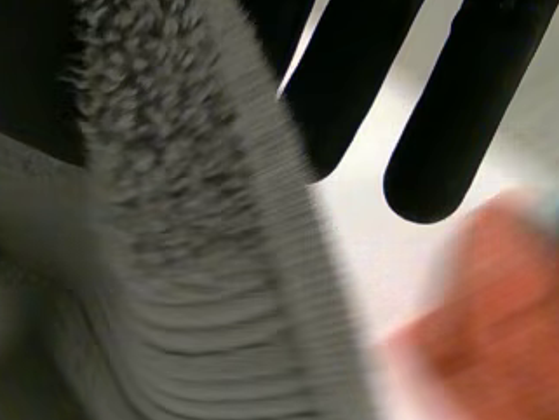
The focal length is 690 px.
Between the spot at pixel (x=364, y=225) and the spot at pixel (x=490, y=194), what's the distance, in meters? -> 0.248m
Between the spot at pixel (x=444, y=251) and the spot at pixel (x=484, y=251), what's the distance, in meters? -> 0.125m
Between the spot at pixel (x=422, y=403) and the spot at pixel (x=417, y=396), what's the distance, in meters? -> 0.004m
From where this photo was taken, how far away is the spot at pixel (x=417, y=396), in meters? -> 0.302m
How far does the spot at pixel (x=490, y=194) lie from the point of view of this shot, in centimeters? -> 63.6cm
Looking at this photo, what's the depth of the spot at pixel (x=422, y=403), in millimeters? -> 298mm
